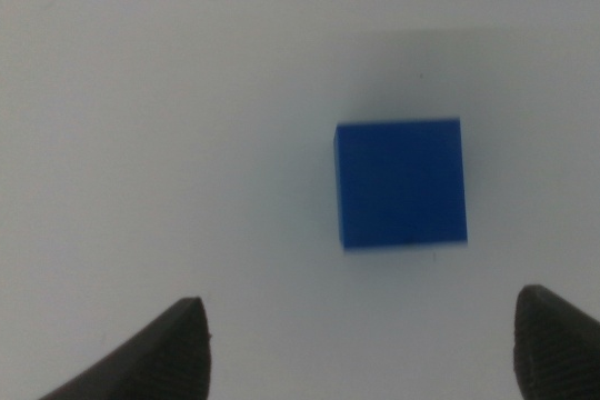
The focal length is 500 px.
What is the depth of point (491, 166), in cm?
25.6
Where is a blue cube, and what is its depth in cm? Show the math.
Pixel: (400, 182)
Edges: (336, 187), (464, 180)
Size in pixels = √((464 − 336)² + (187 − 180)²) = 128 px
True size ≈ 5.2 cm
Distance = focal length × true size ÷ size in pixels = 500 × 5.2 ÷ 128 = 20.3 cm
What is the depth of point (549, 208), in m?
0.257
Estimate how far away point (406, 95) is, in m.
0.254
